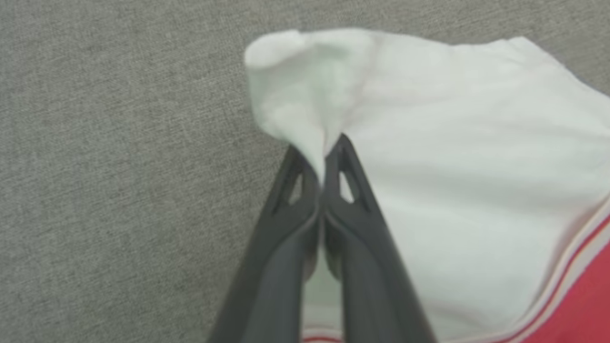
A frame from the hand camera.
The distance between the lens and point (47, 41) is 0.172 meters.
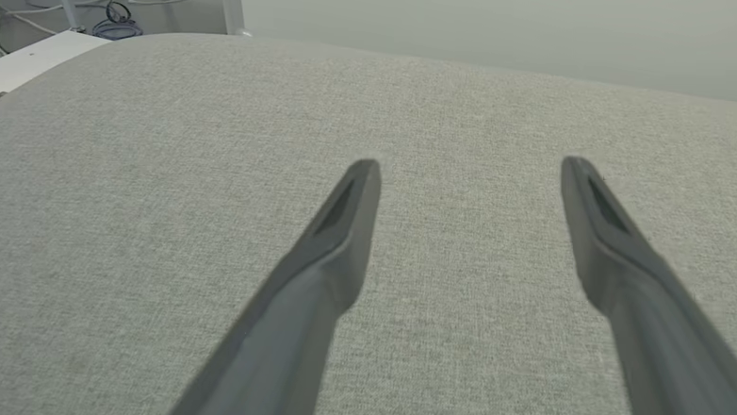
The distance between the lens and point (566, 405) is 0.197 meters.
